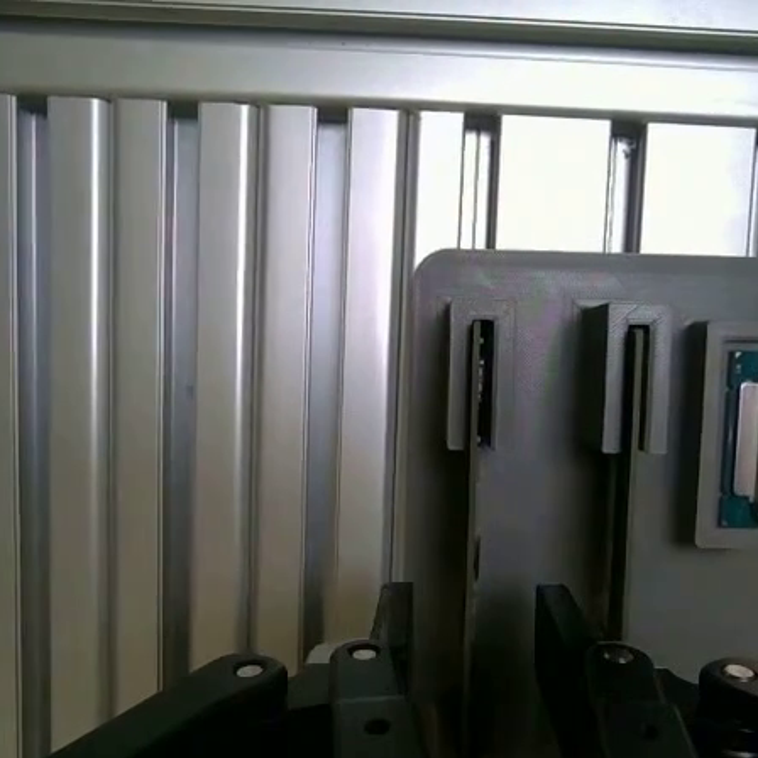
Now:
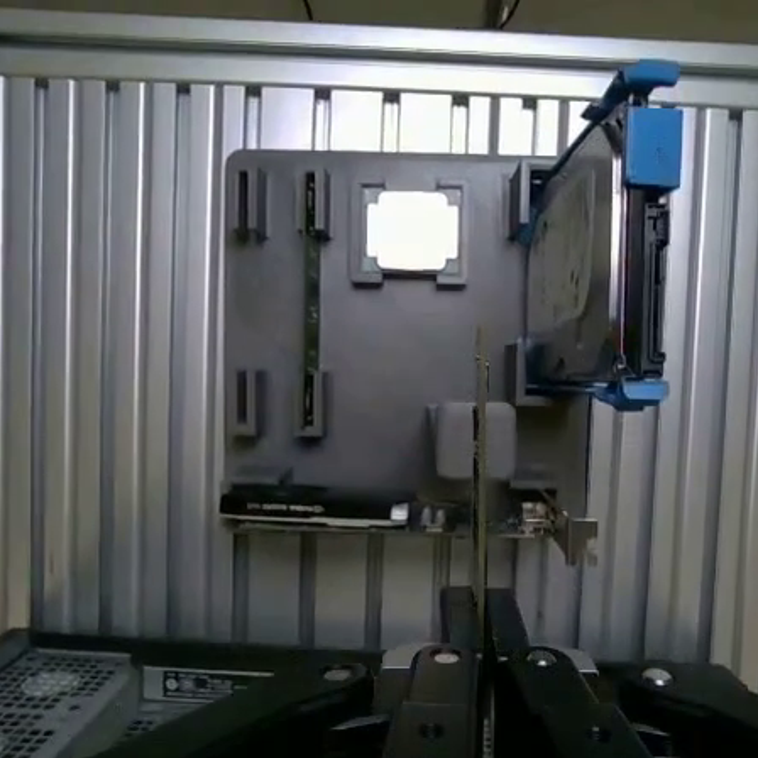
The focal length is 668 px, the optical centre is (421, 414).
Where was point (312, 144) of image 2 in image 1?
[603, 242]
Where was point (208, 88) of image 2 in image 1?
[385, 116]
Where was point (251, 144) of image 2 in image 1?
[467, 232]
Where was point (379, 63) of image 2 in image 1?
[733, 66]
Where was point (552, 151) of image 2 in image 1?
out of view
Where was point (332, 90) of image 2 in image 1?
[641, 122]
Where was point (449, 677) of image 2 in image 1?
on the gripper
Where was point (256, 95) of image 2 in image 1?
[475, 128]
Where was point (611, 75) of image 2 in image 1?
out of view
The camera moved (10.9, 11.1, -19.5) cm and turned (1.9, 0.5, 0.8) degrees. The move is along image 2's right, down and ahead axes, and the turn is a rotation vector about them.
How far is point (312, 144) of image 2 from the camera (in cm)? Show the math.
In image 1: (603, 242)
Lens distortion: small
With the camera's turn undone = (603, 242) rotated by (-1.9, -0.5, -0.8) degrees = (593, 263)
Shift in x = 593 - 312 = 281 px
Pixels from centre = 593 - 421 = 172 px
Depth = (focal length * move right - pixels from centre * move ahead) / shift = (668 * 10.9 - 172 * (-19.5)) / 281 = (7281.2 - (-3354)) / 281 = 10635.2 / 281 = 37.8 cm
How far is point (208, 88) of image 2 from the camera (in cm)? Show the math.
In image 1: (385, 116)
Lens distortion: small
With the camera's turn undone = (385, 116) rotated by (-1.9, -0.5, -0.8) degrees = (376, 143)
Shift in x = 376 - 208 = 168 px
Pixels from centre = 376 - 421 = -45 px
Depth = (focal length * move right - pixels from centre * move ahead) / shift = (668 * 10.9 - (-45) * (-19.5)) / 168 = (7281.2 - 877.5) / 168 = 6403.7 / 168 = 38.1 cm
